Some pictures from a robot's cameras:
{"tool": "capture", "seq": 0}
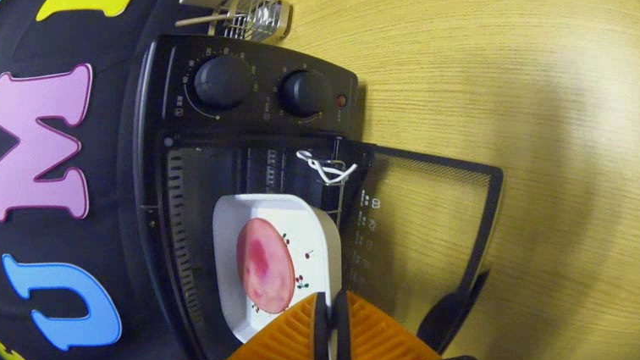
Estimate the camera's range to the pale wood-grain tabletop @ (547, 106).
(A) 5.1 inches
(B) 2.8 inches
(A)
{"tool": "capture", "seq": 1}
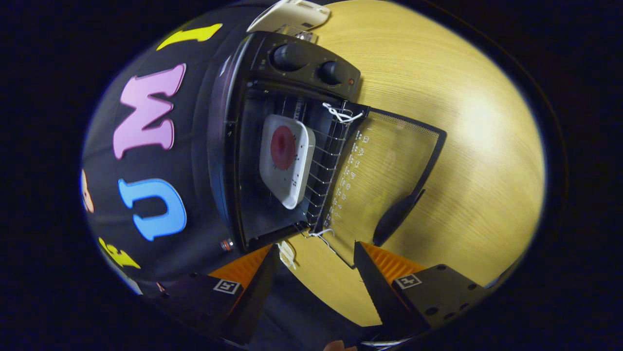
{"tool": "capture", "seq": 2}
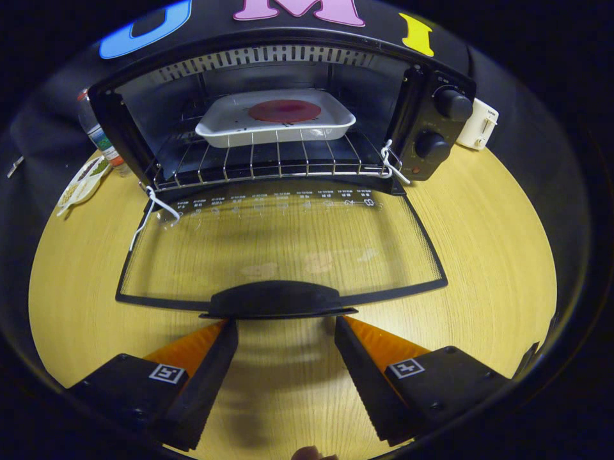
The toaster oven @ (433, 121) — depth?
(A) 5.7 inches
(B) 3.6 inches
(A)
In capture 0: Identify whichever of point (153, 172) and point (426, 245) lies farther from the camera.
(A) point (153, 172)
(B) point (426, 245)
(B)
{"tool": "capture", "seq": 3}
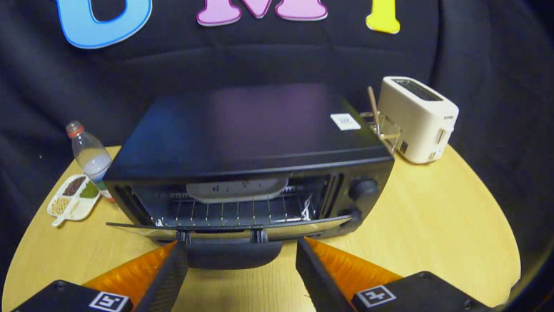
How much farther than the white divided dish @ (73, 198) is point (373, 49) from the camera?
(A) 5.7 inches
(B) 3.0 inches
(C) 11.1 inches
(C)
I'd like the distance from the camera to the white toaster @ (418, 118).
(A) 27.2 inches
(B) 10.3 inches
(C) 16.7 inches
(C)
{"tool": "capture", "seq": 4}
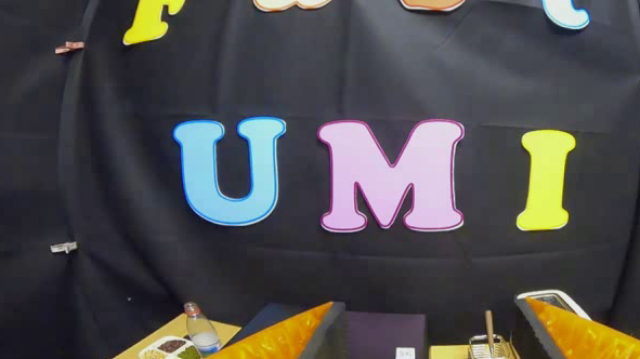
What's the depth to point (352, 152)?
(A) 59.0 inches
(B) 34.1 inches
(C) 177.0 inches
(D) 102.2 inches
(B)
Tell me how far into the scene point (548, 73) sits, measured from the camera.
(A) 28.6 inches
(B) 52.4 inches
(A)
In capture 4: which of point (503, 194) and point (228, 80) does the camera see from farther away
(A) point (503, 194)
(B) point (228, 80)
(B)
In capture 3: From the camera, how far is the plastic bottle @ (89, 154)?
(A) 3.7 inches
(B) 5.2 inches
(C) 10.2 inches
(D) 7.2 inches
(C)
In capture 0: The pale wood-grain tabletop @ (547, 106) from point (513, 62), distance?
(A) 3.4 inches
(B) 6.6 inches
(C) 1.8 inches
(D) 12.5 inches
(C)
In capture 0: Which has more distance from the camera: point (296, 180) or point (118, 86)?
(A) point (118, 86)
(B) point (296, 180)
(A)
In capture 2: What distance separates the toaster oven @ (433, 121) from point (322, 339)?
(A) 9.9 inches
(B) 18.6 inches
(A)
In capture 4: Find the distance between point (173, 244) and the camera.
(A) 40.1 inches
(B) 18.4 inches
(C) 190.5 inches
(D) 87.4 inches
(A)
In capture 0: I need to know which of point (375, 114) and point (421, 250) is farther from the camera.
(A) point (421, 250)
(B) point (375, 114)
(B)
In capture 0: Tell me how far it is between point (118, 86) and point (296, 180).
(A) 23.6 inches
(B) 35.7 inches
(A)
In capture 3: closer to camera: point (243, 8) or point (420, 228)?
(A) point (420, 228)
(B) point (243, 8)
(A)
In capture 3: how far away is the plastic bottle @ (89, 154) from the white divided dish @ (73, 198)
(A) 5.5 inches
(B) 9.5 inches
(B)
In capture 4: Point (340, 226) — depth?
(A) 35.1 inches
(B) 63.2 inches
(A)
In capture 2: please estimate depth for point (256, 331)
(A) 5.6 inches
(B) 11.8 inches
(A)
